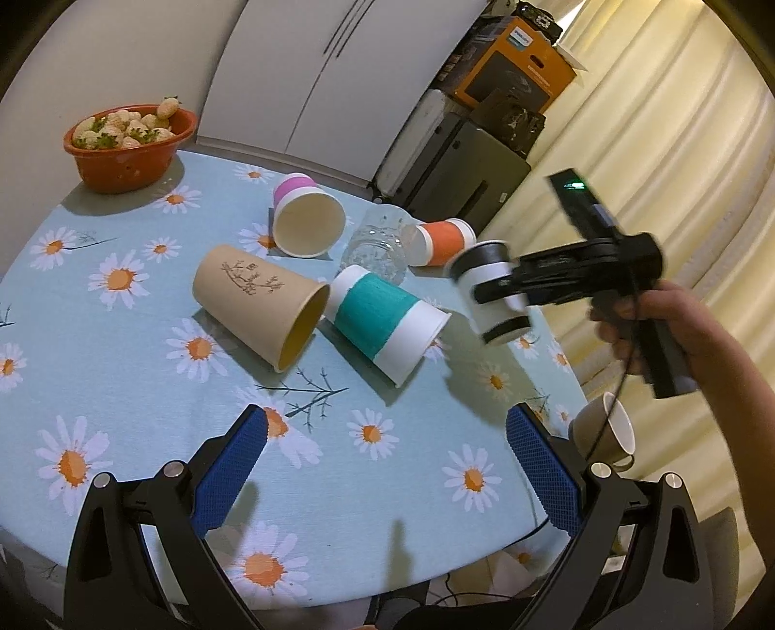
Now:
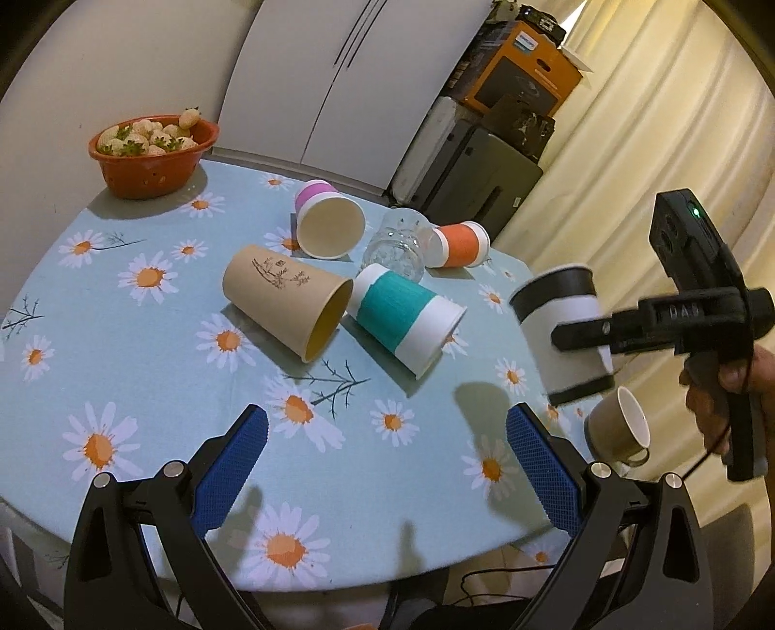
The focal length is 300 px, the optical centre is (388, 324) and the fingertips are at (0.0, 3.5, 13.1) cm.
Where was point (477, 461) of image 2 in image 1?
[458, 472]
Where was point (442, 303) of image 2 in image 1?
[425, 308]
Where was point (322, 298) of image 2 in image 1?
[297, 304]
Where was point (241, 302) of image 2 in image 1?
[212, 307]
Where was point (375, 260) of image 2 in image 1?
[355, 261]
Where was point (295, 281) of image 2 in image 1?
[266, 287]
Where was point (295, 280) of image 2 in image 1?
[266, 286]
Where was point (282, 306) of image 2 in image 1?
[253, 312]
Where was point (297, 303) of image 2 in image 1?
[270, 310]
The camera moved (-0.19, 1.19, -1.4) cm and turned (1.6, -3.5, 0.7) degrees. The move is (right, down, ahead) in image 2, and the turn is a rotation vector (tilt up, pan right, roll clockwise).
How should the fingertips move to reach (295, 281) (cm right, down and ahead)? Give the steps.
Same point in image 1: (266, 287)
Lens distortion: small
With the camera's turn undone = (266, 287) rotated by (-1.6, 3.5, -0.7) degrees = (287, 298)
Disparity in y = 298 - 281 = 17 px
Pixels from centre = 298 - 324 = -26 px
Depth = (focal length · move down - pixels from centre · move ahead) / disparity = (300 · 1.19 - (-26) · (-1.4)) / 17 = (357 - 36.4) / 17 = 320.6 / 17 = 18.9 cm
Right of the camera ≈ -6.1 cm
Down from the camera ≈ -2.8 cm
From the fingertips = (right, down, depth) - fingertips = (-6.1, -2.8, 18.9) - (0.0, 3.5, 13.1) = (-6.1, -6.3, 5.8) cm
Would closing now pinch that exact spot? no
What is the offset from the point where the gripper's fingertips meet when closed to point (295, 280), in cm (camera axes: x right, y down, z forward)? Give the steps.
Same point in image 1: (266, 286)
Lens distortion: small
With the camera's turn undone = (266, 286) rotated by (-1.6, 3.5, -0.7) degrees = (287, 297)
Disparity in y = 297 - 280 = 17 px
Pixels from centre = 297 - 324 = -27 px
Depth = (focal length · move down - pixels from centre · move ahead) / disparity = (300 · 1.19 - (-27) · (-1.4)) / 17 = (357 - 37.8) / 17 = 319.2 / 17 = 18.8 cm
Right of the camera ≈ -6.1 cm
Down from the camera ≈ -2.9 cm
From the fingertips = (right, down, depth) - fingertips = (-6.1, -2.9, 18.8) - (0.0, 3.5, 13.1) = (-6.1, -6.4, 5.7) cm
Would closing now pinch that exact spot? no
